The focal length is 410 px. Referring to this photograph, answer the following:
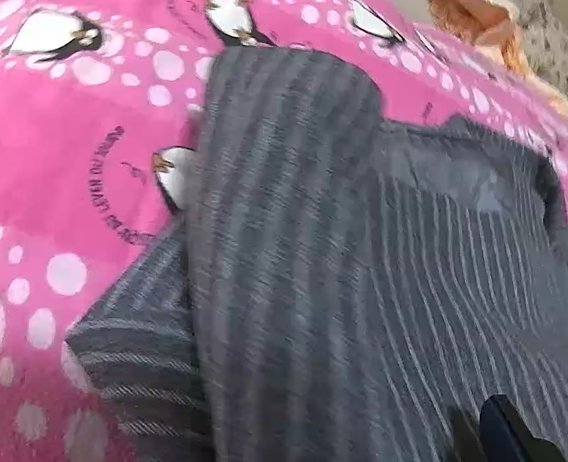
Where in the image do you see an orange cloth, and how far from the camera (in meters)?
(469, 10), 0.637 meters

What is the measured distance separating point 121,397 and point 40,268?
1.90 inches

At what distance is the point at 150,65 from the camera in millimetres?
173

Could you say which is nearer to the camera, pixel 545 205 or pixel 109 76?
pixel 109 76

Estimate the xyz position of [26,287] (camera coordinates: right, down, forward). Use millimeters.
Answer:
(-76, 12, 100)

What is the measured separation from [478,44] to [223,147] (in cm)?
75.7

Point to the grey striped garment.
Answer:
(342, 266)

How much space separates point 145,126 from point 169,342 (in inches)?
3.73

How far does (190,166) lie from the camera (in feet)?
0.514

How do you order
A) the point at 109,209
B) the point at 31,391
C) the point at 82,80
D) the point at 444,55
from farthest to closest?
the point at 444,55 → the point at 82,80 → the point at 109,209 → the point at 31,391

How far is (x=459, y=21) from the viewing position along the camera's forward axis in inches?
26.25

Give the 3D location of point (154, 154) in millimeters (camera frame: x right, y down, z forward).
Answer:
(-51, -31, 151)

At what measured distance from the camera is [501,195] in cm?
21.9

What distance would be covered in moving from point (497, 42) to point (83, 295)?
83.0 centimetres

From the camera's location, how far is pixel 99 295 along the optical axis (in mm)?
111

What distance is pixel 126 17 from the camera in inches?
7.25

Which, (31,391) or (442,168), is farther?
(442,168)

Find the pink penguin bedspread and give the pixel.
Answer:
(8,135)

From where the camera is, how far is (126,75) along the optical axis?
16.3cm

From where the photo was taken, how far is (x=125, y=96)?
0.158m
